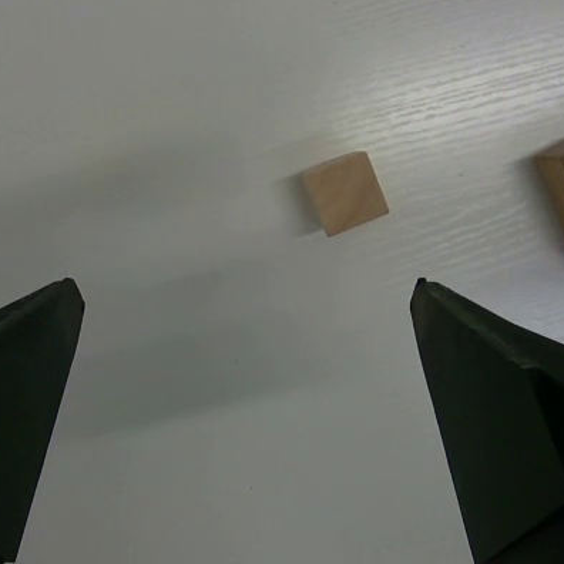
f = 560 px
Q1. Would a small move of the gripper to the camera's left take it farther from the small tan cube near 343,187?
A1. yes

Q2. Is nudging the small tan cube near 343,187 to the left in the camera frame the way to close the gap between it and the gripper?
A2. yes

